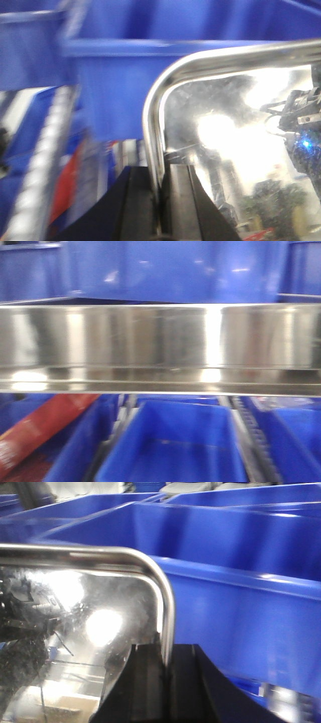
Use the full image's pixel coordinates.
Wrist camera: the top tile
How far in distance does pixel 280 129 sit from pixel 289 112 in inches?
0.46

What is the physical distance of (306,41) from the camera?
137 millimetres

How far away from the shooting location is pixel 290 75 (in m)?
0.152

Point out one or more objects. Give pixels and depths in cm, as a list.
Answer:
- silver tray [220, 121]: 14.8 cm

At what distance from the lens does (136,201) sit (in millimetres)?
89

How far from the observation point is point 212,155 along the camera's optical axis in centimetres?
14.8

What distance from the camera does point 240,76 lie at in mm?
145

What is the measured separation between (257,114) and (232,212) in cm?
6.0

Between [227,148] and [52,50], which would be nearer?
[227,148]

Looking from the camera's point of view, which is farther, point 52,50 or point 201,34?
point 201,34

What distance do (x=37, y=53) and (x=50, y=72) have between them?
0.168ft

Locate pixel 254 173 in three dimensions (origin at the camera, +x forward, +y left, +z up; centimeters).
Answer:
(15.1, -6.1, -3.9)

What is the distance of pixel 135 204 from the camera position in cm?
8.8

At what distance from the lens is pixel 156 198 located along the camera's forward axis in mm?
99

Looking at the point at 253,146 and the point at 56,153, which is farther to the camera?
the point at 56,153

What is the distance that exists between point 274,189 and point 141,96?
239 millimetres

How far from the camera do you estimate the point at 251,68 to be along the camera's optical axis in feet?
0.467

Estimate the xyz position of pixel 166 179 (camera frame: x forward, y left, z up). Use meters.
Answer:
(0.104, -0.006, -0.029)
